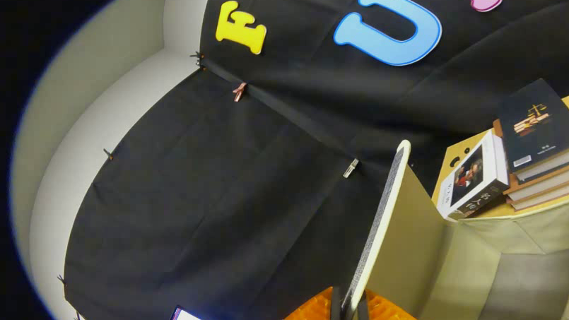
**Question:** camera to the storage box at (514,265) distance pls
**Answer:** About 18.1cm

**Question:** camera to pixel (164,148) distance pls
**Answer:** About 107.3cm

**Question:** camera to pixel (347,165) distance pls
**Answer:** About 104.7cm

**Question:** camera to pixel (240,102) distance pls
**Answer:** About 117.5cm

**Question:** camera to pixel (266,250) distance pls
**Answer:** About 89.9cm

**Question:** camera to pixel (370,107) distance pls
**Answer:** About 84.5cm

